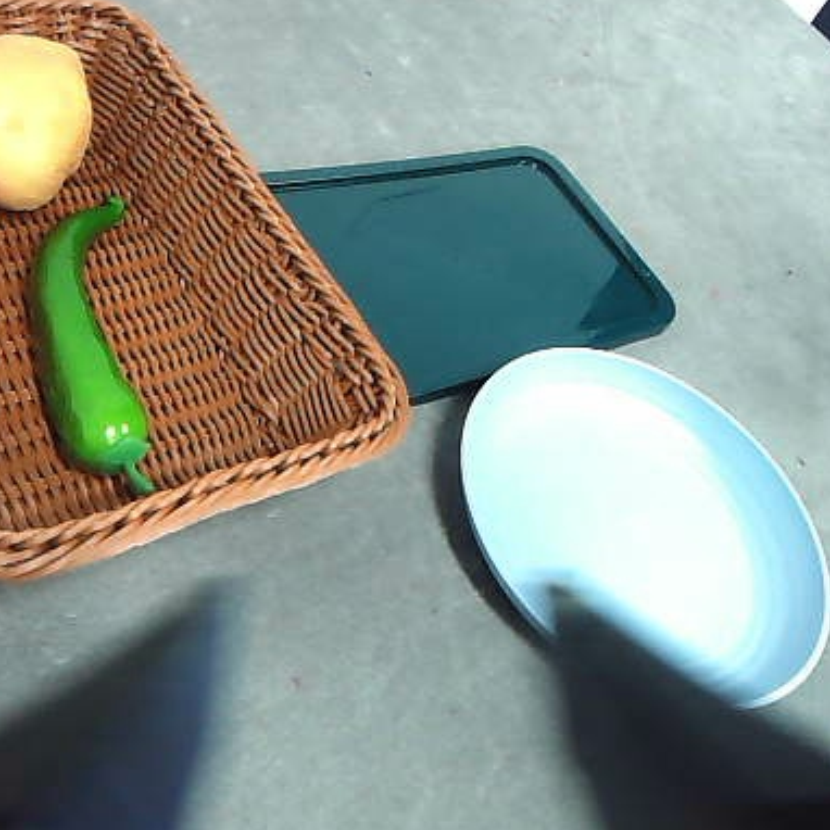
Q: From the camera's view, to sweep the yellow-brown potato away from the gripper, do you sweep to the left?
A: yes
Q: Which way must the camera pan, right or left, for the yellow-brown potato to arrive at the middle of the frame?
A: left
